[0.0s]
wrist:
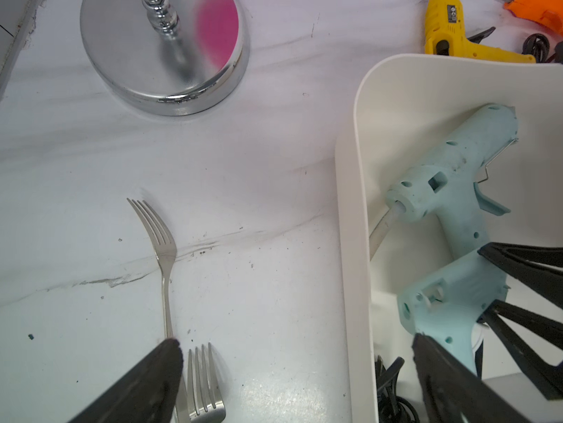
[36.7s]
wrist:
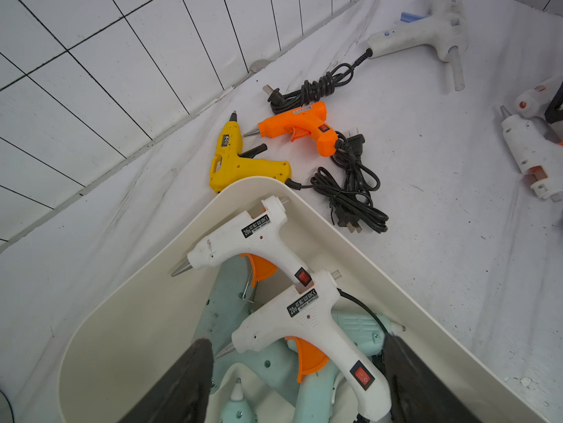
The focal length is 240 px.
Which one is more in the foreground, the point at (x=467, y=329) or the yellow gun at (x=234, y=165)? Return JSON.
{"estimate": "point at (x=467, y=329)"}
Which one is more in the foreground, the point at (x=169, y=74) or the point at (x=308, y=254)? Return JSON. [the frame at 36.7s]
{"estimate": "point at (x=308, y=254)"}
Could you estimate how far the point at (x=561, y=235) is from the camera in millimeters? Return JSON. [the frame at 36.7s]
{"estimate_mm": 241}
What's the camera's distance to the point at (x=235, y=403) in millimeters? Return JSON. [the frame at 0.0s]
{"estimate_mm": 208}
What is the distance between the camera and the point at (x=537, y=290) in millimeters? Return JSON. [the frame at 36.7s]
{"estimate_mm": 228}
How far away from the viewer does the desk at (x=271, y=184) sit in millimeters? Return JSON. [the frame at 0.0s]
{"estimate_mm": 233}
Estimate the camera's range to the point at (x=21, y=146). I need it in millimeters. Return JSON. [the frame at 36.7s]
{"estimate_mm": 308}
